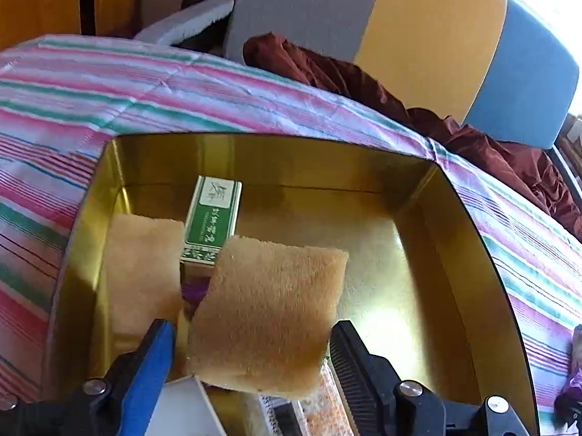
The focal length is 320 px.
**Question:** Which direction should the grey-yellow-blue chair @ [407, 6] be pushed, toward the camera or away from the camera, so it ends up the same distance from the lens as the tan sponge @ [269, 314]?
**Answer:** Toward the camera

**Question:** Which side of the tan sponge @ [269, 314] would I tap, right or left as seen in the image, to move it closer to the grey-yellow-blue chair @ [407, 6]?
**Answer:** Left

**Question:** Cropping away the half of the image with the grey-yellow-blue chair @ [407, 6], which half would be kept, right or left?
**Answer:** Left

